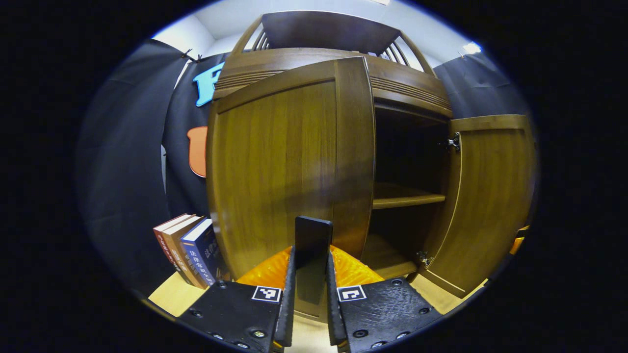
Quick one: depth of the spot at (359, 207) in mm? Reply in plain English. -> That's 137 mm.
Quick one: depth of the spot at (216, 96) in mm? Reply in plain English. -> That's 202 mm.
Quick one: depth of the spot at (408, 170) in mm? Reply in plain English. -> That's 427 mm.
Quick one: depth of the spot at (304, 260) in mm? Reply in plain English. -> That's 110 mm.
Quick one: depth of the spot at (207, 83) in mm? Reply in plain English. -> That's 560 mm.
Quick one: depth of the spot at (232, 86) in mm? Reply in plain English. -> That's 203 mm.
